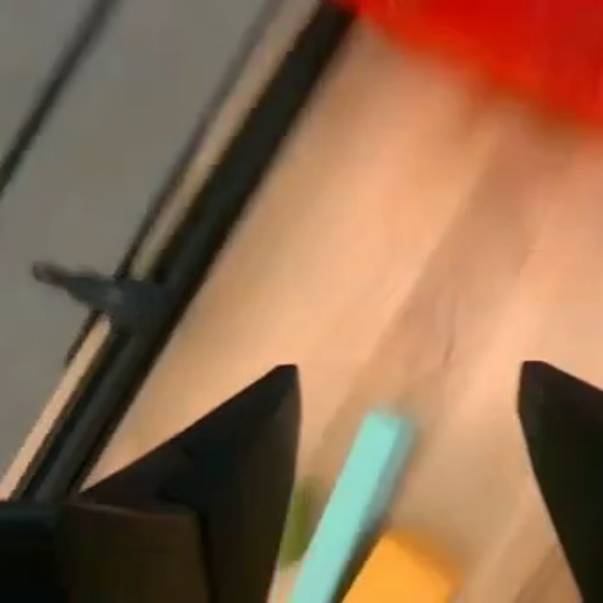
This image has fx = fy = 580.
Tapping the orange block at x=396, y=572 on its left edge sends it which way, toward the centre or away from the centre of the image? away from the centre
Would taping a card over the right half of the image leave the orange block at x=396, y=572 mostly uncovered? no
